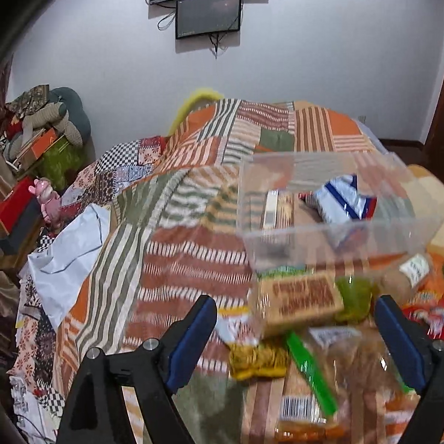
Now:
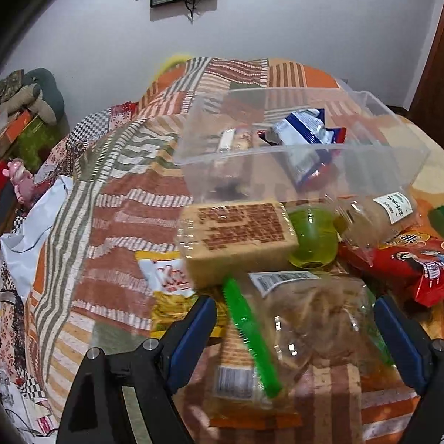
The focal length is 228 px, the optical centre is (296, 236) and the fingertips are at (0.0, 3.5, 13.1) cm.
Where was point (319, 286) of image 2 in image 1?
[360, 339]
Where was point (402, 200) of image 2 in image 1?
[421, 263]
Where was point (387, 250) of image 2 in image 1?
[408, 309]
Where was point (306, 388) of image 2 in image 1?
[346, 410]
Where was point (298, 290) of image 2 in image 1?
[347, 343]
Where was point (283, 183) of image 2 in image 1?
[323, 247]
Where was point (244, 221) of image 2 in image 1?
[306, 293]
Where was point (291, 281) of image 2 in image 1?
[341, 336]
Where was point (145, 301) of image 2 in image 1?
[213, 347]
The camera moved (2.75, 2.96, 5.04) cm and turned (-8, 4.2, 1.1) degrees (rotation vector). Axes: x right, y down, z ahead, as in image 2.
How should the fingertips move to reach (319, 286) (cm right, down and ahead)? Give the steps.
Match in image 1: (360, 339)
Lens distortion: too large to triangulate
Depth by eye ~ 12.0 cm
Right of the camera = (x - centre x) * depth / focal length = (319 - 296) * 12.0 / 228 = 1.2 cm
Down from the camera = (y - centre y) * depth / focal length = (286 - 236) * 12.0 / 228 = 2.6 cm
Offset = (right, down, depth) - fingertips = (1.2, 2.6, 12.0) - (0.0, 3.5, 13.1) = (1.2, -0.9, -1.1) cm
Between the fingers? maybe
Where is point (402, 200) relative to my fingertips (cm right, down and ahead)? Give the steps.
Match in image 1: (421, 263)
Lens distortion: too large to triangulate
Depth by eye ~ 19.5 cm
Right of the camera ~ 9.9 cm
Down from the camera ~ -3.4 cm
Offset = (right, down, depth) - fingertips = (9.9, -3.4, 19.5) - (0.0, 3.5, 13.1) = (9.9, -6.9, 6.4) cm
Between the fingers? no
